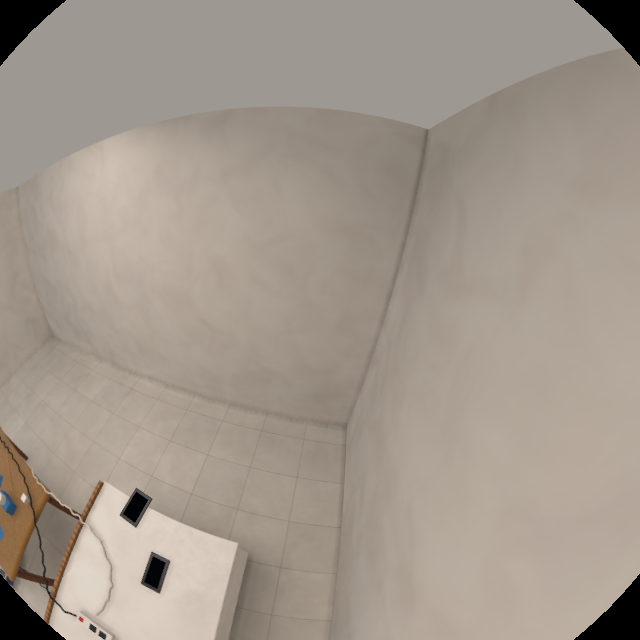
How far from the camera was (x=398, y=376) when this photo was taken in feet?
4.12

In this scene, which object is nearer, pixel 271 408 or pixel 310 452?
pixel 310 452

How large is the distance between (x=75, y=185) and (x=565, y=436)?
3.52 metres

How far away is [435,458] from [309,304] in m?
1.36

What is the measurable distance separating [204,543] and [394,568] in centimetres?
103.6

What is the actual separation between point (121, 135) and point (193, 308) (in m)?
1.74

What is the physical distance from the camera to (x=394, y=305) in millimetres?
1589

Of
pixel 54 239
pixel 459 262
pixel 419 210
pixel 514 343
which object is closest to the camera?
pixel 514 343

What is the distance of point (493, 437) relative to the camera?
434 mm

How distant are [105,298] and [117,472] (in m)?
1.87

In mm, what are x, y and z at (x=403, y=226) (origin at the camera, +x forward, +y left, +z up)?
(1444, -537, 602)

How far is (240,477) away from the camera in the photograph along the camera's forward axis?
1871 millimetres

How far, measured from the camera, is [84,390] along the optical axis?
6.905ft

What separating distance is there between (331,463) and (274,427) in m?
0.71

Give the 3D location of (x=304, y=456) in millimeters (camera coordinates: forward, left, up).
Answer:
(2180, 154, -1353)

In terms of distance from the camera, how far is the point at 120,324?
7.183 ft

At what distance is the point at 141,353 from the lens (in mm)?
2378

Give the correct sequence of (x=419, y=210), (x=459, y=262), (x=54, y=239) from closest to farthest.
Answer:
(x=459, y=262), (x=419, y=210), (x=54, y=239)

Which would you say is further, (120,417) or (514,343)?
(120,417)

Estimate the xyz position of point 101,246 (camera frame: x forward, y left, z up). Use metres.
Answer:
(1.697, 2.188, 0.736)

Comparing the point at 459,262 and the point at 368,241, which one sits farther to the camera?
the point at 368,241

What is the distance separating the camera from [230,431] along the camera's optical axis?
7.483 feet

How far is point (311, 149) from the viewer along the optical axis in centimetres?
125.1
